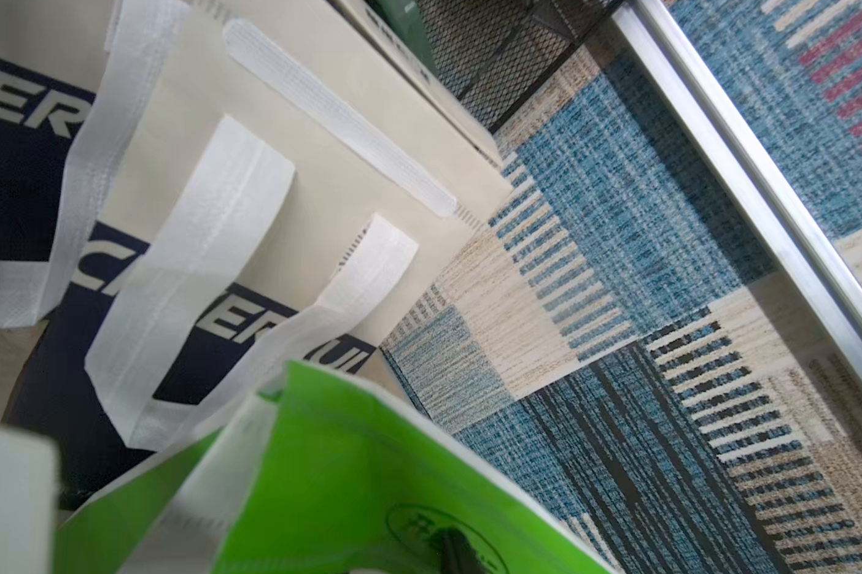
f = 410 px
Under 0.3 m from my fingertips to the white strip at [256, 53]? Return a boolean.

True

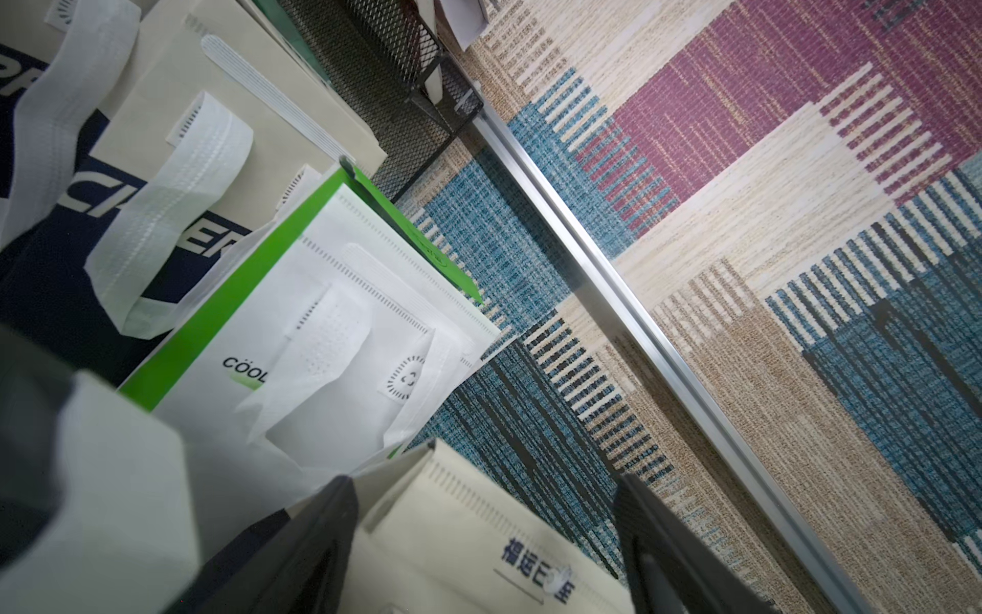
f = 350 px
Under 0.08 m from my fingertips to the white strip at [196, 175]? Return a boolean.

False

